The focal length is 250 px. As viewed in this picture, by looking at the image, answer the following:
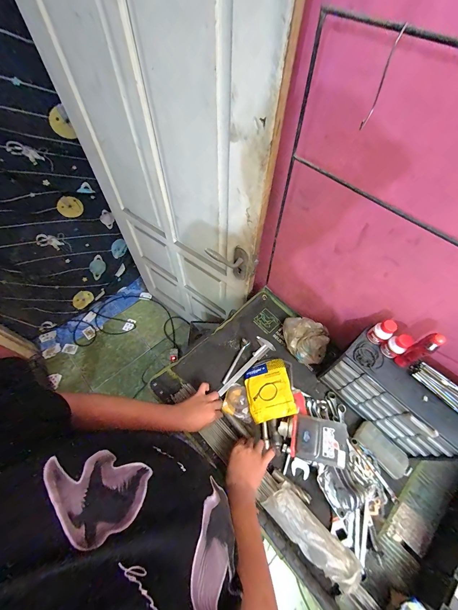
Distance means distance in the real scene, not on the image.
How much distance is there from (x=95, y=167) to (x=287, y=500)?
155.2 cm

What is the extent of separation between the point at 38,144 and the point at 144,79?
0.84m

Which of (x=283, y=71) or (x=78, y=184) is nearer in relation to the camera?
(x=283, y=71)

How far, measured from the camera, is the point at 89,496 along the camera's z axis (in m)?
0.24

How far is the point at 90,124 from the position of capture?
2.534 feet

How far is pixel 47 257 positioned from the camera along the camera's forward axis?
4.931 feet

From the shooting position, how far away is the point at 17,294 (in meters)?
1.37

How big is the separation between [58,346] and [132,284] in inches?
23.31

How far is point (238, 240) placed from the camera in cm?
75.2

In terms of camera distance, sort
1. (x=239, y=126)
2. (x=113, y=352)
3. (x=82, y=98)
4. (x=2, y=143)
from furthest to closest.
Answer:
(x=113, y=352)
(x=2, y=143)
(x=82, y=98)
(x=239, y=126)

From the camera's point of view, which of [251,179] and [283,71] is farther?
[251,179]

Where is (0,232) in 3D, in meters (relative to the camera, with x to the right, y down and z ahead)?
(-1.179, -0.376, 1.301)

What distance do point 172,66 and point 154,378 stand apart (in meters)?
0.75

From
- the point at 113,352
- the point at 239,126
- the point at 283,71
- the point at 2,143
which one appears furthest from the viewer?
the point at 113,352

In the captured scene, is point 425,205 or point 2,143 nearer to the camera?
point 425,205

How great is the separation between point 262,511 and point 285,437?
170mm

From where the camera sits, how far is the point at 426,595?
49.8 cm

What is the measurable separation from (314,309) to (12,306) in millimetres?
1571

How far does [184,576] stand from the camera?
26.8cm

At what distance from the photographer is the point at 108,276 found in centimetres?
168.6

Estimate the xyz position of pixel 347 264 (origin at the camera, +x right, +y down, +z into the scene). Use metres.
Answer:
(0.293, -0.101, 0.625)

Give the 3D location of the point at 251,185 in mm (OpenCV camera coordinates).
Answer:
(53, -273, 577)

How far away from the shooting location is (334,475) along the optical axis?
0.60 meters
